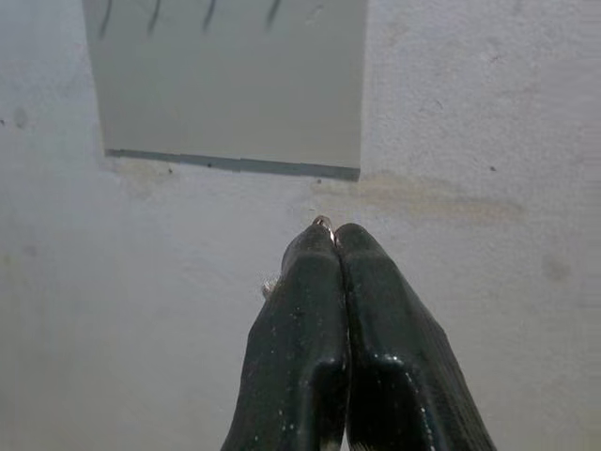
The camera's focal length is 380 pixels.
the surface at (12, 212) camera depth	545 mm
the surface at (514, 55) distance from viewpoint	254 mm
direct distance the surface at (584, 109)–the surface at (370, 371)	276 mm
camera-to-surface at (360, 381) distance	60 mm
